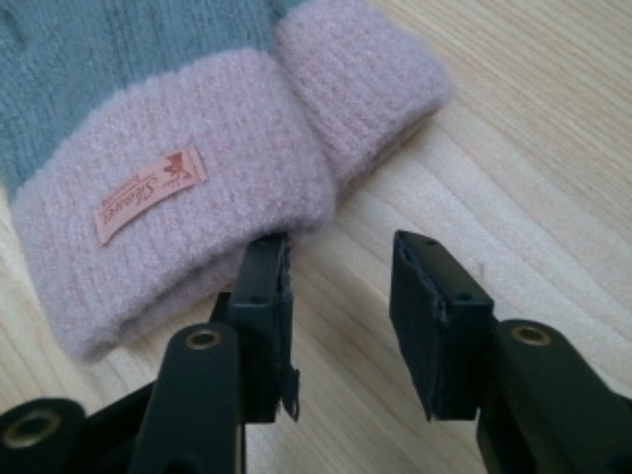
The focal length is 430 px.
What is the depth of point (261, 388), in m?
0.073
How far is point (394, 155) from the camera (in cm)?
13.4
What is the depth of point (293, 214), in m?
0.095
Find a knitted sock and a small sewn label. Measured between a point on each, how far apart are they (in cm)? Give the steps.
Knitted sock: at (99, 83), depth ≈ 12.1 cm
Small sewn label: at (174, 172), depth ≈ 10.7 cm
Difference across the image ≈ 3.8 cm
Depth difference = 12.1 − 10.7 = 1.4 cm
Total distance = √(difference across the image² + depth difference²) = √(3.8² + 1.4²) = 4.0 cm
